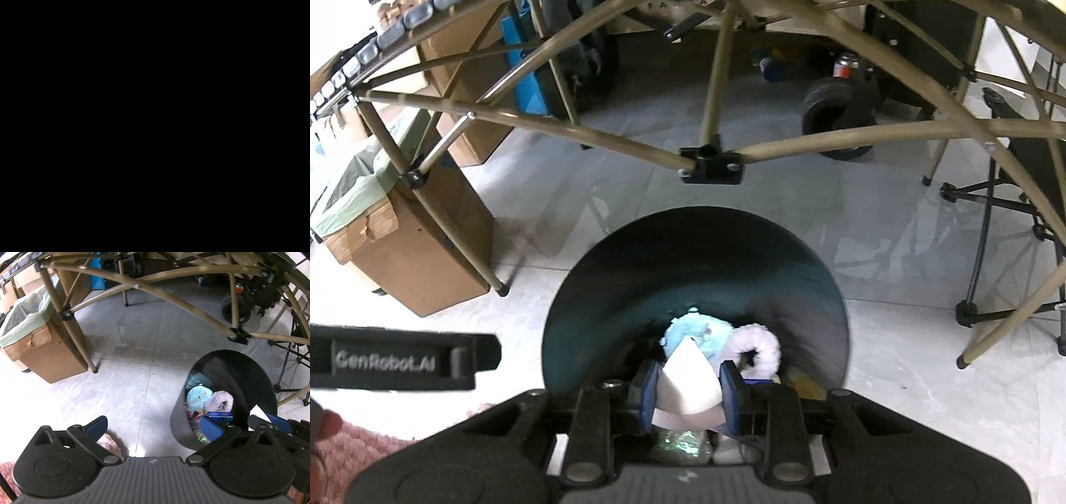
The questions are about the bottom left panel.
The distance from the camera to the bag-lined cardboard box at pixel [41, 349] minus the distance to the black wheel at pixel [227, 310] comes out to -0.280 m.
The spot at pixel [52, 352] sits 0.391 m from the camera.
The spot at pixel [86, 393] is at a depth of 0.525 m.
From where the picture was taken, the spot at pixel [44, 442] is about 0.069 m away.
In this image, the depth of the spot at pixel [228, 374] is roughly 0.355 m.
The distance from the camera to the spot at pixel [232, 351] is 0.276 m.
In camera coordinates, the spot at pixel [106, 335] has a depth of 0.641 m.
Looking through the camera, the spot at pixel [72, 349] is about 0.434 m away.
